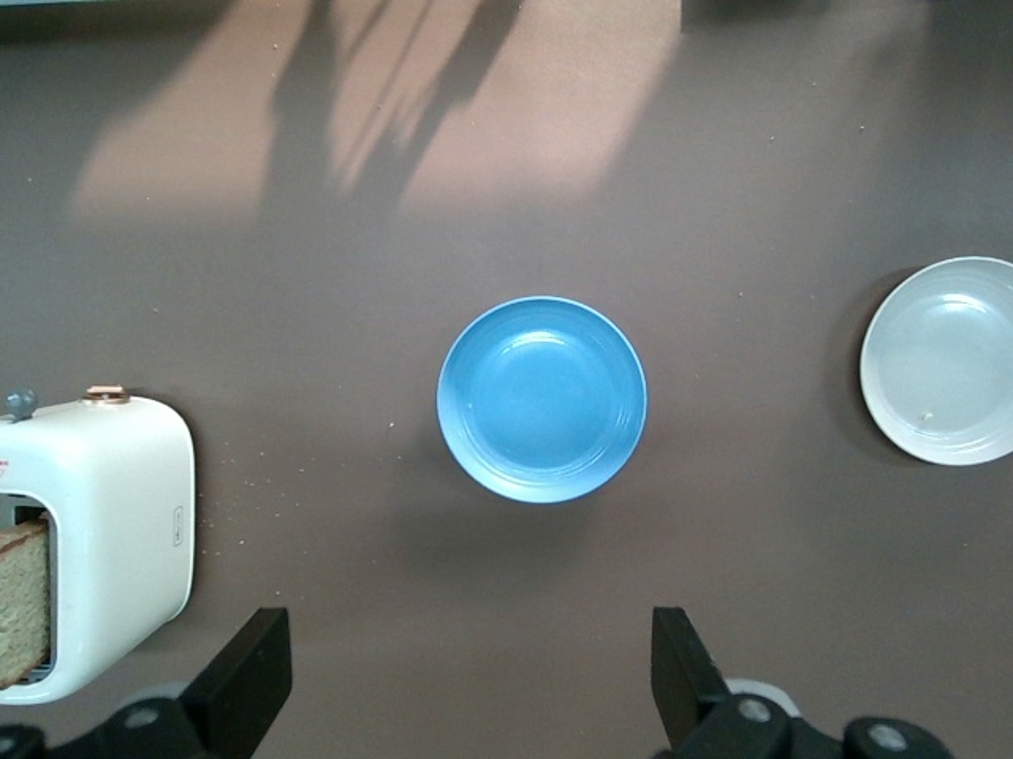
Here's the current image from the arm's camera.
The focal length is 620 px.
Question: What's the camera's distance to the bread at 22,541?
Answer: 17.4 in

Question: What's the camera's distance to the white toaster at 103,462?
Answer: 18.8 in

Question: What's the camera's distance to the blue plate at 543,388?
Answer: 23.6 in

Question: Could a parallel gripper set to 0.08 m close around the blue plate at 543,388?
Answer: no

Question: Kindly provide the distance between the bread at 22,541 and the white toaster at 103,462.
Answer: 2.9 in

